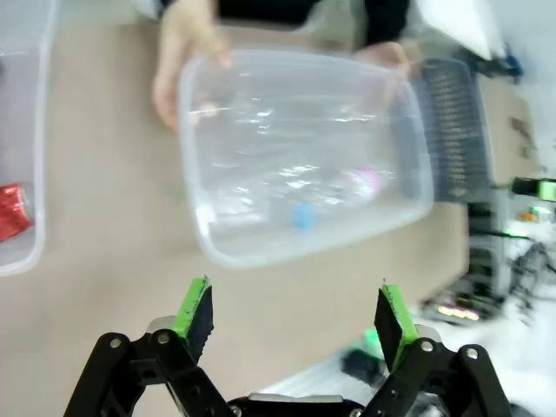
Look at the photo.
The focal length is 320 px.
Prompt: Could you check if the red can at pixel <13, 212> is closer to the camera than 20 cm? Reply YES or NO.
Response: NO

Prompt: Depth to the blue cap at pixel <303, 215>, please.
Response: 41.0 cm

Prompt: From this vantage point, how far off is the spot at pixel <281, 178>?
Response: 40.1 cm

Prompt: Checking: how far is the spot at pixel <155, 398> from my camera right now?
Response: 38.5 cm

